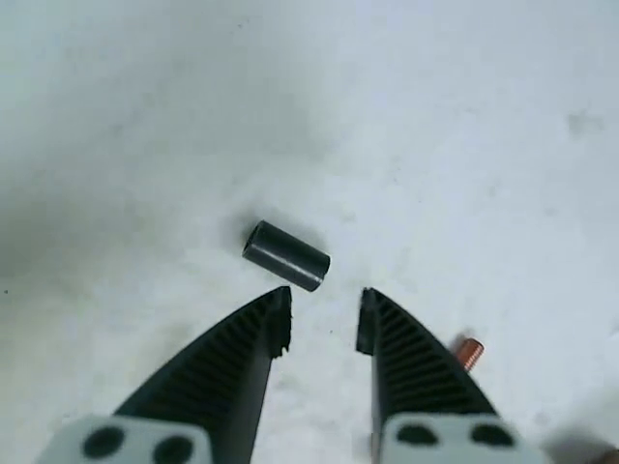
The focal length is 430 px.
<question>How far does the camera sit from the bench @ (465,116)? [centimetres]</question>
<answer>21.7 centimeters</answer>
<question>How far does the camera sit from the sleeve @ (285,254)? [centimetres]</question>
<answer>17.5 centimeters</answer>
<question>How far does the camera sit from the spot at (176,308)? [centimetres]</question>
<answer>17.7 centimeters</answer>
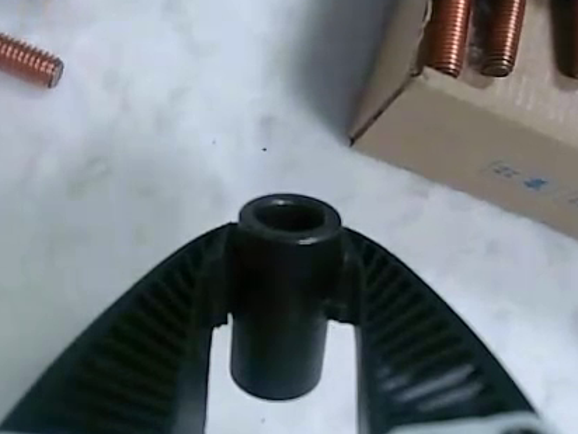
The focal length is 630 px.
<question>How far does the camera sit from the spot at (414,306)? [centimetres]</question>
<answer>10.8 centimeters</answer>
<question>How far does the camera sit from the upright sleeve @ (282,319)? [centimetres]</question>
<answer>12.5 centimeters</answer>
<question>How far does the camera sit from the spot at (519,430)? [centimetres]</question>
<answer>8.2 centimeters</answer>
